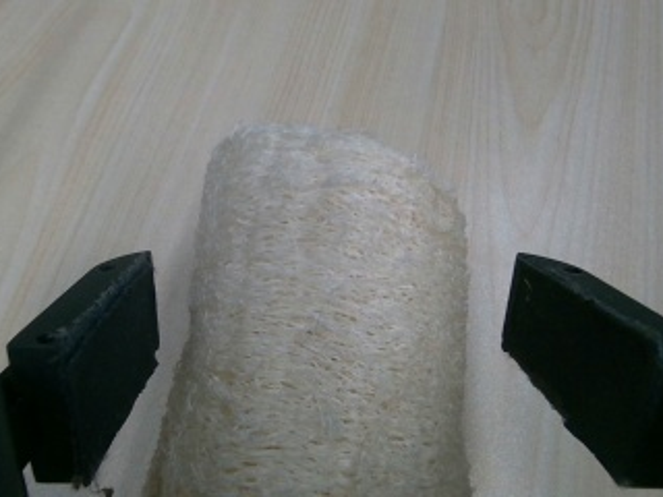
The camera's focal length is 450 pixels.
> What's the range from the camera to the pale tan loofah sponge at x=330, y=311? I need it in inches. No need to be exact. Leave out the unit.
3
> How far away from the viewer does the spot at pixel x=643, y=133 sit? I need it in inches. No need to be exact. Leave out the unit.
7
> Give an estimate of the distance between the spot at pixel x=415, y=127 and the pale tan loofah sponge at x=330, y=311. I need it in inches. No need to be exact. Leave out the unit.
4
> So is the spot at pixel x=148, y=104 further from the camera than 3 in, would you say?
yes
